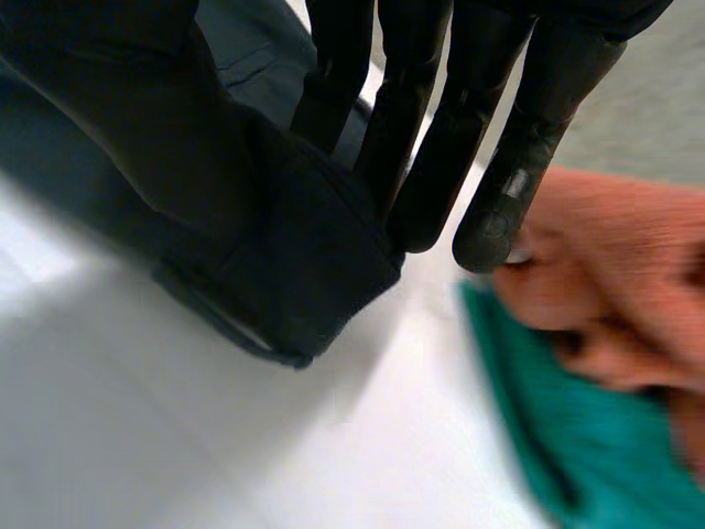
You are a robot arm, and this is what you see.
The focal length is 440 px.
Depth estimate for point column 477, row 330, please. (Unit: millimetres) It's roughly 262 millimetres from the lens.
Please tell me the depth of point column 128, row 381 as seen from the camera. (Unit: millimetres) It's roughly 124 millimetres from the lens.
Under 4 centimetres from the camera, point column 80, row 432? Nope
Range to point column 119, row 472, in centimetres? The depth is 10.9 centimetres.
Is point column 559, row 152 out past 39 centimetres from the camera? Yep
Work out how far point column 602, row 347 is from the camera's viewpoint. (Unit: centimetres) About 18.4 centimetres from the camera.
